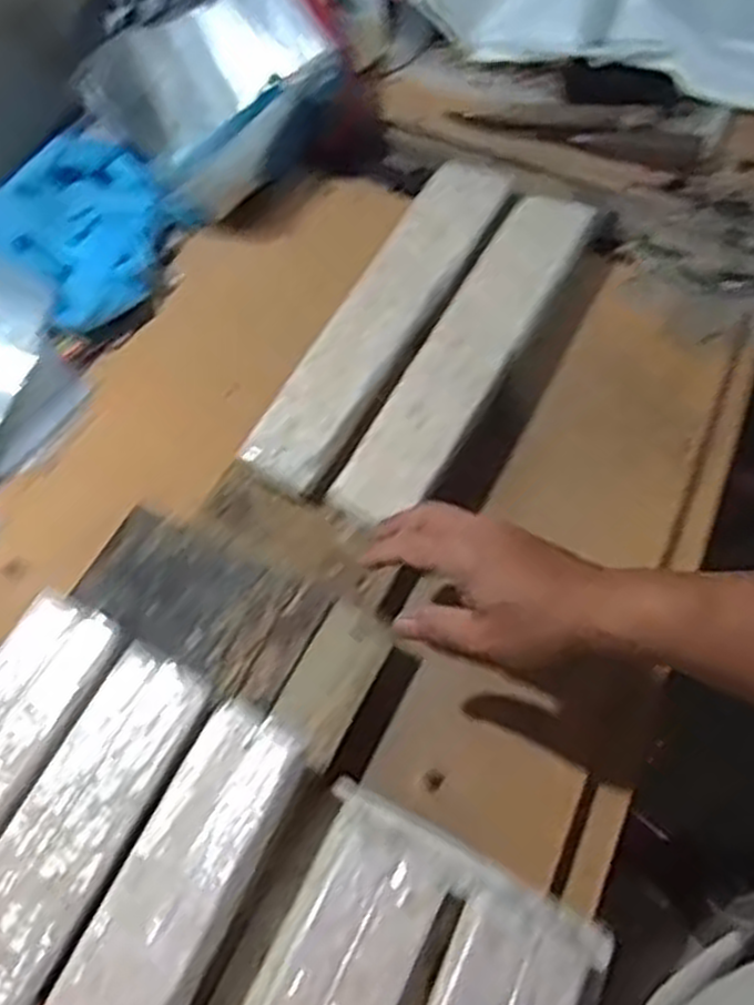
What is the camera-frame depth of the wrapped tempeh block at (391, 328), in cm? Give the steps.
Edges: (480, 168), (271, 481)
Actual span parallel to the image plane ~ 32.1 cm
Apparent span = sqrt((480 - 271)**2 + (481 - 168)**2) = 376 px
Focal length ~ 880 px
Distance from the camera = focal length * actual span / apparent span = 880 * 32.1 / 376 = 75.1 cm
